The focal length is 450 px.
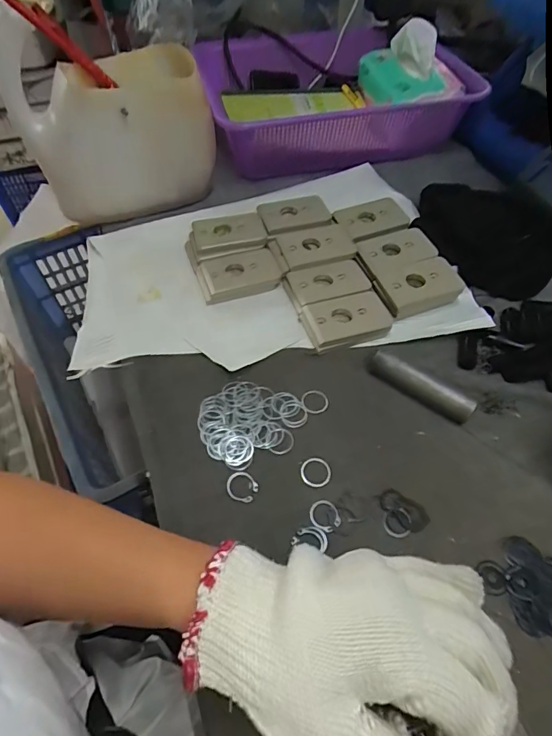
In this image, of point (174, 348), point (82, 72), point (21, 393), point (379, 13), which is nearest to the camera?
point (174, 348)

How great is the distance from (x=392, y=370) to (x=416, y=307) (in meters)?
0.091

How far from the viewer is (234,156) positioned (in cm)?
57.1

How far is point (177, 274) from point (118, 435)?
1.480ft

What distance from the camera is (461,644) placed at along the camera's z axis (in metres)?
0.206

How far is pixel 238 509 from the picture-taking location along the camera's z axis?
33.9 centimetres

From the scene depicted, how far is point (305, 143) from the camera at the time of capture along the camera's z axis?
0.562 m

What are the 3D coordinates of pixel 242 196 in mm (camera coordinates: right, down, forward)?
(-42, -213, 558)

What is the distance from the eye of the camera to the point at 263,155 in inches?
22.54

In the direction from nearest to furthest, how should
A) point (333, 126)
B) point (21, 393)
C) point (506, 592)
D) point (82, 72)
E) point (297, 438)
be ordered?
point (506, 592), point (297, 438), point (82, 72), point (333, 126), point (21, 393)

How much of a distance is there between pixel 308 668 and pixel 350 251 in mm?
388

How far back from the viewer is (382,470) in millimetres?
358

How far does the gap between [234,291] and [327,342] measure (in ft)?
0.371

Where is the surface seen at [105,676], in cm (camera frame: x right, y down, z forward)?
(-12.7, 23.0, 33.5)

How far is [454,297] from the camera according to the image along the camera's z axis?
1.471 feet

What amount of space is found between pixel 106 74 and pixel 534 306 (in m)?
0.521

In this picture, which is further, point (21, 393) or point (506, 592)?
point (21, 393)

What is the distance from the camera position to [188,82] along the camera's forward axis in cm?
46.8

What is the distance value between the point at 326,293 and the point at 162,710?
36.9 cm

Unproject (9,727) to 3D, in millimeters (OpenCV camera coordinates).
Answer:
(-94, 127, 159)

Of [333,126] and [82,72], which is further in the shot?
[333,126]

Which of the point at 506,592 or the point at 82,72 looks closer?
the point at 506,592

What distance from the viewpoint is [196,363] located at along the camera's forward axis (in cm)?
41.9
